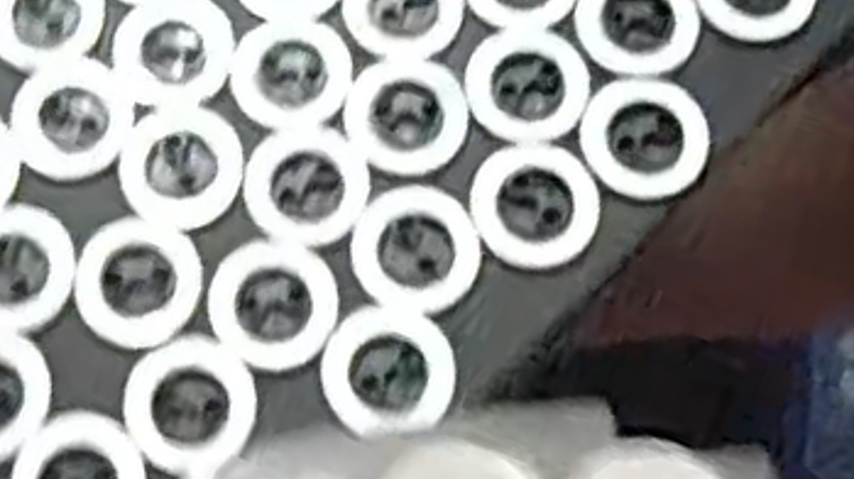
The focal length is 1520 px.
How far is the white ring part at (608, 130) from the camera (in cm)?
34.8
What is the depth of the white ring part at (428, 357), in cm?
32.9
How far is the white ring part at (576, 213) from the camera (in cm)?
34.4
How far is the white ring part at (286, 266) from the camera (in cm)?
33.6
